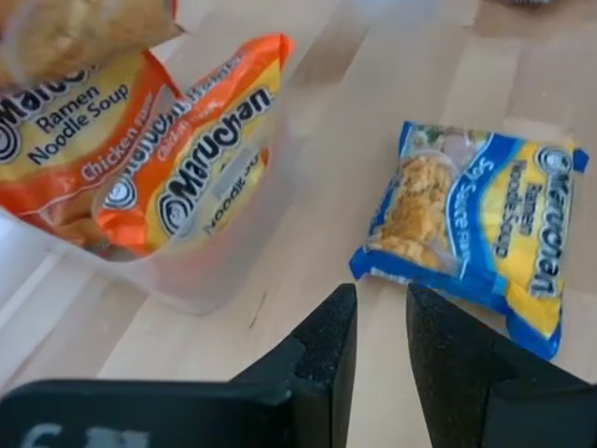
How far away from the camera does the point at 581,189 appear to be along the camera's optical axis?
24.3 cm

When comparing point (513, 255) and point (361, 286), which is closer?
point (513, 255)

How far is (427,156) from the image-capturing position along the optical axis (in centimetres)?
25.0

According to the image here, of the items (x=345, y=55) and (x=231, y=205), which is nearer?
(x=231, y=205)

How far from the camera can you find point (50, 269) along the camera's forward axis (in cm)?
29.7

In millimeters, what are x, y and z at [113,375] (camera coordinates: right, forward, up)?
(-106, 242, -87)

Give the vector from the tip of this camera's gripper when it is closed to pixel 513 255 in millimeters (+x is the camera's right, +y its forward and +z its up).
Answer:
(86, 85, 4)

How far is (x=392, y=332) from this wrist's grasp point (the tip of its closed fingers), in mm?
124

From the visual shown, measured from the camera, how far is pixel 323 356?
0.216ft

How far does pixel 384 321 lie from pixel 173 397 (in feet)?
0.663

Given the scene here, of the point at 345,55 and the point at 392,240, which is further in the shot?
the point at 345,55

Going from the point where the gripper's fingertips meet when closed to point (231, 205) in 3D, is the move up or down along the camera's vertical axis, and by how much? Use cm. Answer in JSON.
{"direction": "up", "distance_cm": 3.0}

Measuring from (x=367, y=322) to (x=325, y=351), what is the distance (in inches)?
6.58

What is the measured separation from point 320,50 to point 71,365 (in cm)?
32.0

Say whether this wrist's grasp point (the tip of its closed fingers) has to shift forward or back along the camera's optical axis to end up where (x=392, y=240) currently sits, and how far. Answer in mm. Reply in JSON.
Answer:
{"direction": "forward", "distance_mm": 108}

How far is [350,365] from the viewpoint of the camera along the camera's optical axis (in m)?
0.081

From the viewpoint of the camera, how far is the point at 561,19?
341mm

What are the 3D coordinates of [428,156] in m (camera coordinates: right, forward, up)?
(0.083, 0.250, 0.043)

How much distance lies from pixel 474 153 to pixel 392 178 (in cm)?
6.0

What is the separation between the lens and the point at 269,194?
295 millimetres

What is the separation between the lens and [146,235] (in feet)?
0.585

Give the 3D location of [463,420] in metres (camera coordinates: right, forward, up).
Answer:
(0.028, 0.064, -0.033)

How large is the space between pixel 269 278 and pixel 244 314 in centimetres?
2.7

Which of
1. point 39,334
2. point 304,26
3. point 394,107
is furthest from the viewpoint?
point 304,26

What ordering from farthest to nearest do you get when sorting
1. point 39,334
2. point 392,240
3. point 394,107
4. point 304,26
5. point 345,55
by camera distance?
point 304,26 > point 345,55 > point 394,107 > point 39,334 > point 392,240

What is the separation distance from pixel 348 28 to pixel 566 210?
0.925 ft

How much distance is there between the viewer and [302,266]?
0.841 feet
